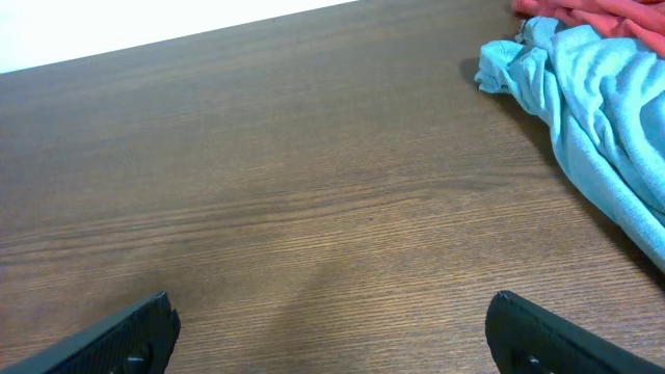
[request] Check which of the surface at x=47, y=265 and the surface at x=619, y=182 is farther from the camera.
[reply] The surface at x=47, y=265, by depth.
[request] Work out how far the surface at x=382, y=30 is from the camera's viewpoint.
[reply] I'd say 47.0 cm.
[request] What's the camera's distance to the surface at x=264, y=207?
[reply] Approximately 28.8 cm.
[request] quick check: the surface at x=613, y=82 or the surface at x=237, y=88 closer to cam?
[reply] The surface at x=613, y=82 is closest.
[request] Guess how far the surface at x=26, y=342 is from the lens.
[reply] About 23.8 cm.
